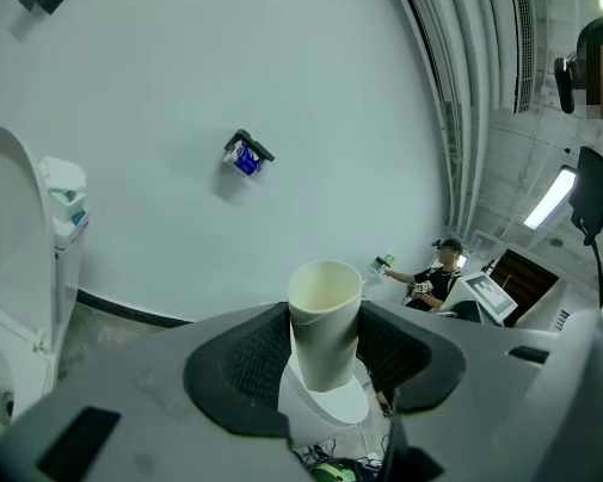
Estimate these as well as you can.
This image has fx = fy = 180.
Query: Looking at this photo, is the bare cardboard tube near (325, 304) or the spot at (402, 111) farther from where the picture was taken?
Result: The spot at (402, 111).
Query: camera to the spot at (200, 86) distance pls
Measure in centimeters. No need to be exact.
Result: About 47 centimeters.
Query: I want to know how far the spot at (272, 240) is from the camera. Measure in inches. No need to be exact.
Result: About 40 inches.
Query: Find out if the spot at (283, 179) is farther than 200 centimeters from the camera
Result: No.
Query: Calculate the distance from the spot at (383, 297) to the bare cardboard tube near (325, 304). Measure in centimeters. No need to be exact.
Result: About 315 centimeters.
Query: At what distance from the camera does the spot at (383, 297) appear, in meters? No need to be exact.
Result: About 2.80 meters.
